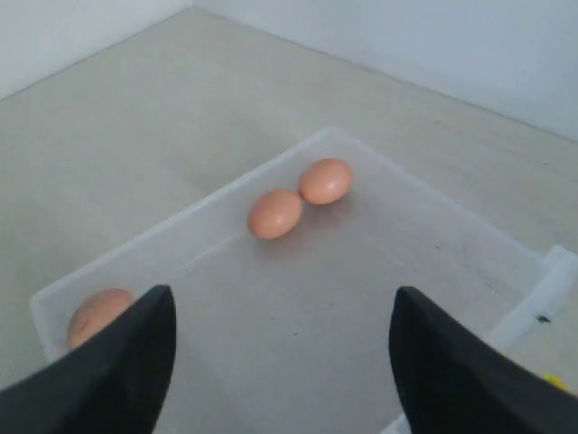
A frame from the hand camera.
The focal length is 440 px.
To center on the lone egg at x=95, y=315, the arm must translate left.
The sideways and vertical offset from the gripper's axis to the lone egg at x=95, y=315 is 14 cm to the left and 13 cm down.
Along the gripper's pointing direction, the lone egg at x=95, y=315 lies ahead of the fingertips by 19 cm.
